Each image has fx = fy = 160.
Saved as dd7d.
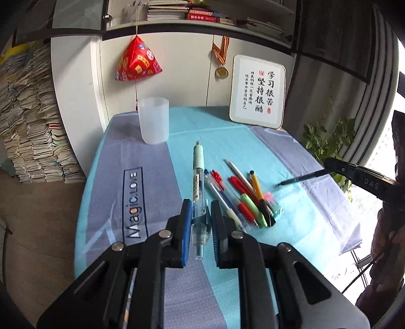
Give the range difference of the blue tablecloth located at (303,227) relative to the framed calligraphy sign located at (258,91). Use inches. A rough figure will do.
-9 in
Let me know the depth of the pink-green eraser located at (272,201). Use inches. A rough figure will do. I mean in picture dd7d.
10 in
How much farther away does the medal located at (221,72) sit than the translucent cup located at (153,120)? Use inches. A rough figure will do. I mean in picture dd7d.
13 in
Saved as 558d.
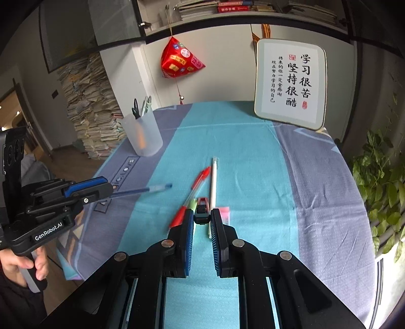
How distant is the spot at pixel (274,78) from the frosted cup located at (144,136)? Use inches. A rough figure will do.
14 in
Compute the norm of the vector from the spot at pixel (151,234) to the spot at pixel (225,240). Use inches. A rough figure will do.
6 in
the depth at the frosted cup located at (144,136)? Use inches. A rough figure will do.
12 in
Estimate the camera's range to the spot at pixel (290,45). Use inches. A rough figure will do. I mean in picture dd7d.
24 in
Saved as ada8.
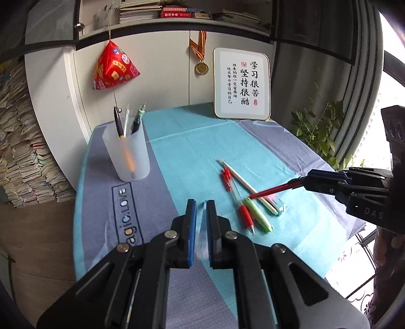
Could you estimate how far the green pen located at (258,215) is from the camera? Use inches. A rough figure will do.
8 in
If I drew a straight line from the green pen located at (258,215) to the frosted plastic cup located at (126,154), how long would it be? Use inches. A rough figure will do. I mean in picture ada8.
9 in
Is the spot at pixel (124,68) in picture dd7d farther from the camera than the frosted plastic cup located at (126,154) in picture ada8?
Yes
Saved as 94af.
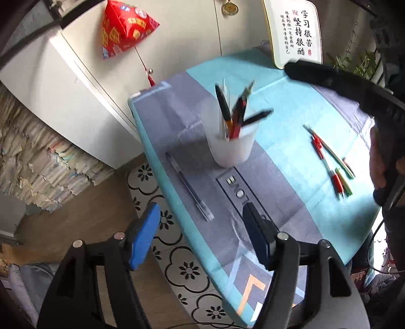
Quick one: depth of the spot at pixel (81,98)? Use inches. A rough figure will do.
15 in
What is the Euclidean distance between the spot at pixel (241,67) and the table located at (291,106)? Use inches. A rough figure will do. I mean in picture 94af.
7 in
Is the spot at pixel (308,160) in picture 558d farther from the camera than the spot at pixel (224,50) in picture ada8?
No
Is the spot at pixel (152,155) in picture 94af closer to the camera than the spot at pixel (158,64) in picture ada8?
Yes
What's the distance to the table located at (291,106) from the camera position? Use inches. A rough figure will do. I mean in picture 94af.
11 in
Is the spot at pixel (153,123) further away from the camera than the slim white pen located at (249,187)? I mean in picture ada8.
Yes
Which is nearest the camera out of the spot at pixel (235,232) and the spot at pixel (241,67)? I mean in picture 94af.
The spot at pixel (235,232)
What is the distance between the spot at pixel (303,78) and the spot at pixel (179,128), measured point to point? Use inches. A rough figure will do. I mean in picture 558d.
14 in
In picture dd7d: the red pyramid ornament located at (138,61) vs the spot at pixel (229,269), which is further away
The red pyramid ornament located at (138,61)
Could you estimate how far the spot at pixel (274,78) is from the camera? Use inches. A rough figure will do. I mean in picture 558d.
12 in
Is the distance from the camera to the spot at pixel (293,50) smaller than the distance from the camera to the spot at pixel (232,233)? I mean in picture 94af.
No
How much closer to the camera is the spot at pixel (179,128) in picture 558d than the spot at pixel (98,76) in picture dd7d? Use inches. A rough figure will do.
4 in
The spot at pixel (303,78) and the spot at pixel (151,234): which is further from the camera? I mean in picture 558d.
The spot at pixel (303,78)
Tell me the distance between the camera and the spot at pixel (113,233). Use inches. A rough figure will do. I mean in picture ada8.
7 in
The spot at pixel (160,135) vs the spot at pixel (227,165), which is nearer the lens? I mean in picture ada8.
The spot at pixel (227,165)
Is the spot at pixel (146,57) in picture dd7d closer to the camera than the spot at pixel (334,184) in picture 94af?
No
